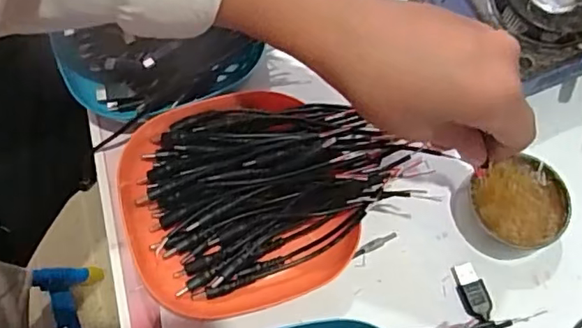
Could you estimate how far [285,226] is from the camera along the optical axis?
0.34 meters

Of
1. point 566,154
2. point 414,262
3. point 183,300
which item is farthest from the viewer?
point 566,154

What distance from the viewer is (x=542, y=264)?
0.37m

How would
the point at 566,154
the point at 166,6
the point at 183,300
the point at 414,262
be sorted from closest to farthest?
the point at 166,6, the point at 183,300, the point at 414,262, the point at 566,154

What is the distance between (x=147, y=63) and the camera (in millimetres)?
385

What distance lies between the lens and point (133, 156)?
36.1cm

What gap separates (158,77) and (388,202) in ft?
0.58

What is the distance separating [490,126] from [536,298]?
0.14m

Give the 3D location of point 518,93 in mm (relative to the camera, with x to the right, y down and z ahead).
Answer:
(107, -33, 275)

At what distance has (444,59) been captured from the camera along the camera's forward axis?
0.897 feet

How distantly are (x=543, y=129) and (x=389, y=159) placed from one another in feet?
0.47

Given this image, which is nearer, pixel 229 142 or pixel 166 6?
pixel 166 6

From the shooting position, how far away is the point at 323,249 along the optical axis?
34.5 centimetres

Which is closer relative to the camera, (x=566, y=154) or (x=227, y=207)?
(x=227, y=207)

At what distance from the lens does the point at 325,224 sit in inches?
13.54

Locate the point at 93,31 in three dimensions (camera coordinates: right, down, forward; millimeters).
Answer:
(-141, -93, 394)

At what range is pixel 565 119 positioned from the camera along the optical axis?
0.42 m

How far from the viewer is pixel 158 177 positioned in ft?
1.16

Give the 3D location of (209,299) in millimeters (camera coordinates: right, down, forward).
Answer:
(-51, 84, 335)

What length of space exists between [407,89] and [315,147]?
80 mm

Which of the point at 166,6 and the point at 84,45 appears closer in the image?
the point at 166,6

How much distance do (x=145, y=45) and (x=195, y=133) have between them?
83 millimetres

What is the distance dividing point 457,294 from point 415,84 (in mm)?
153
